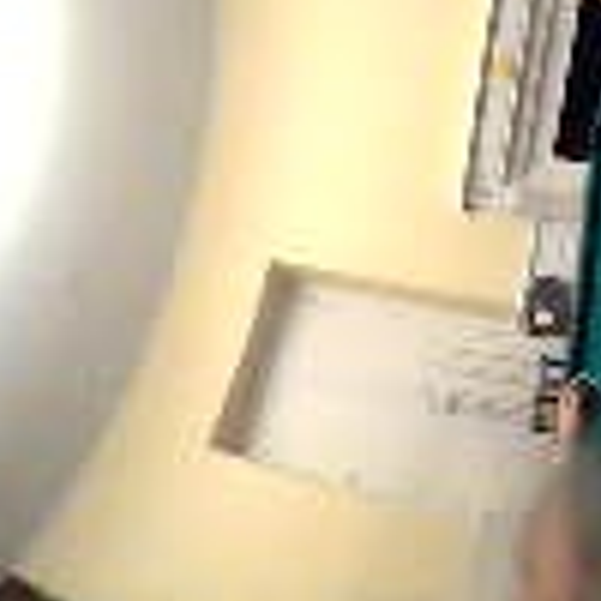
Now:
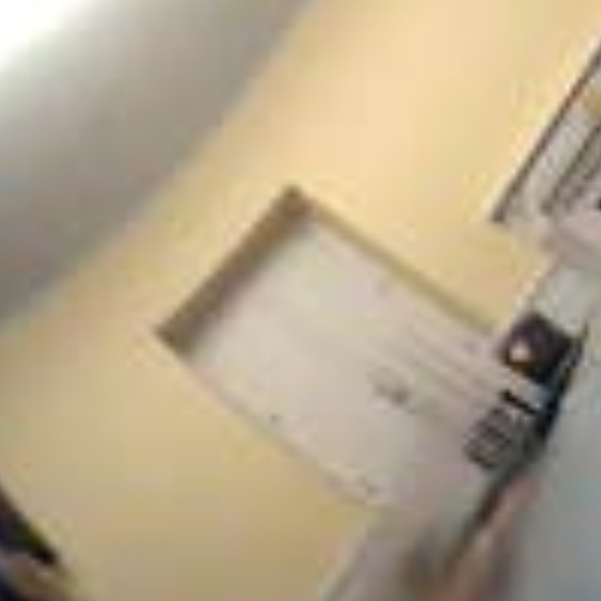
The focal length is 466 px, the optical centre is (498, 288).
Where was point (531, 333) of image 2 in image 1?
[543, 295]
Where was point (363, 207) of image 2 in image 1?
[344, 253]
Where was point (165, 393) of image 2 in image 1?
[241, 494]
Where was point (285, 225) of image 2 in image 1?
[283, 300]
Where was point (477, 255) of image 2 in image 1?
[464, 249]
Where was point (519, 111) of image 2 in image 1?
[444, 103]
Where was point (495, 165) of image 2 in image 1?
[446, 162]
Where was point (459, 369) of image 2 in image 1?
[493, 357]
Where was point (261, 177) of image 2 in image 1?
[244, 267]
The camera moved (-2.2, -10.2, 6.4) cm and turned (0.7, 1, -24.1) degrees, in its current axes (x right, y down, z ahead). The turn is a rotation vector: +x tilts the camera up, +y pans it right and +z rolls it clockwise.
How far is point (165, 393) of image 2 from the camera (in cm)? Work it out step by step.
Same point in image 1: (241, 494)
Lens distortion: too large to triangulate
Depth ≈ 256.1 cm
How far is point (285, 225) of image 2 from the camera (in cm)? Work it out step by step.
Same point in image 1: (283, 300)
Lens distortion: too large to triangulate
Depth ≈ 367.2 cm
